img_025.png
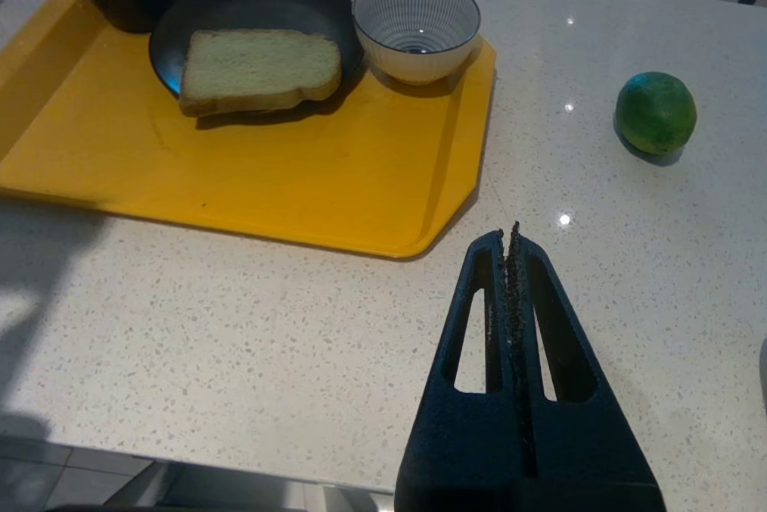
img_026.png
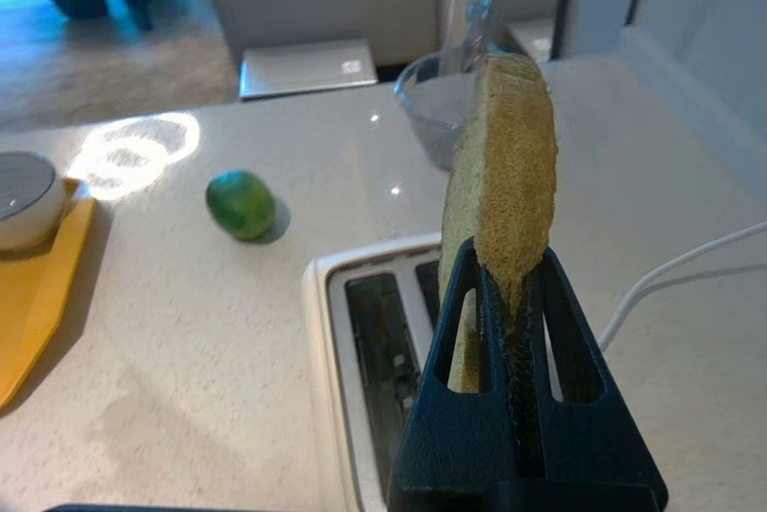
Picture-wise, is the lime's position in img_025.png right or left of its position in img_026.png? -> right
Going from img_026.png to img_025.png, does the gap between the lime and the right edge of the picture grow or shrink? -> shrink
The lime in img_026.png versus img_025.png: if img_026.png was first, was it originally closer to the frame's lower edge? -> yes
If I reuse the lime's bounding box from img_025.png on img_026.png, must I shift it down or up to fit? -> down
